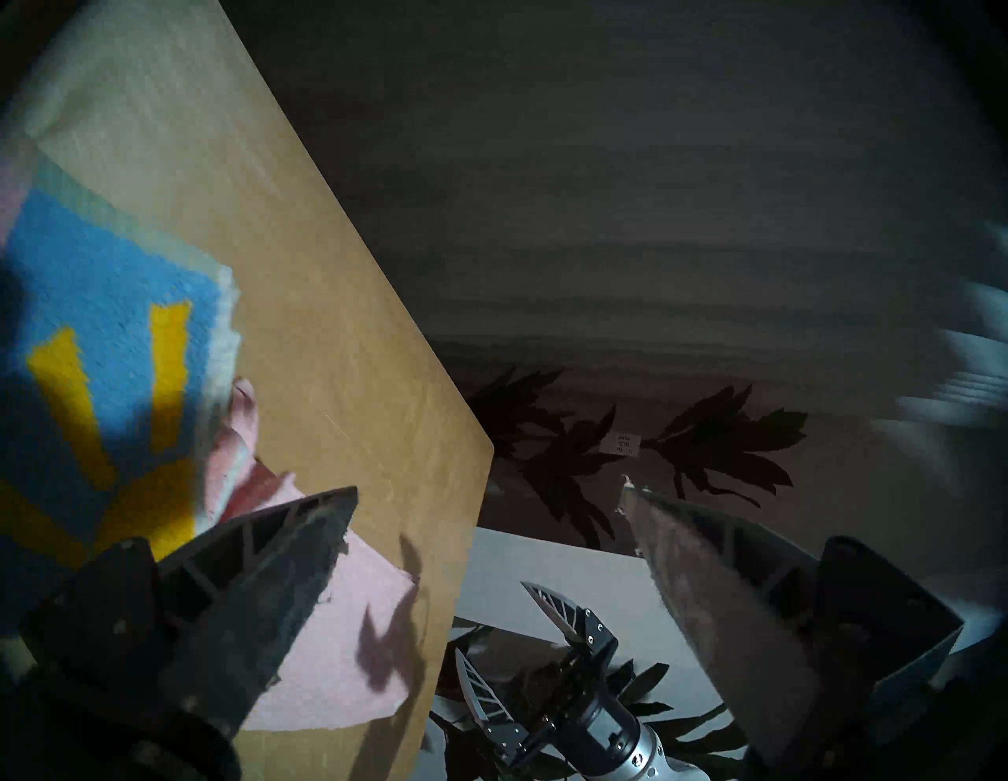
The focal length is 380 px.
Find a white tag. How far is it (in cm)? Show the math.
Position in the image: (617, 443)
Endpoints: (601, 440), (639, 446)
Apparent span = sqrt((639 - 601)^2 + (446 - 440)^2) = 38 px
Physical span: about 12.0 cm
Distance from the camera = focal length * physical span / apparent span = 380 * 12.0 / 38 = 120.0 cm
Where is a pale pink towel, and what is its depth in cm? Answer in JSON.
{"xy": [344, 673], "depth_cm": 33.5}
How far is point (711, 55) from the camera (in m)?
0.493
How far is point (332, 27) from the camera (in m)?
0.564
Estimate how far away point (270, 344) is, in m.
0.245
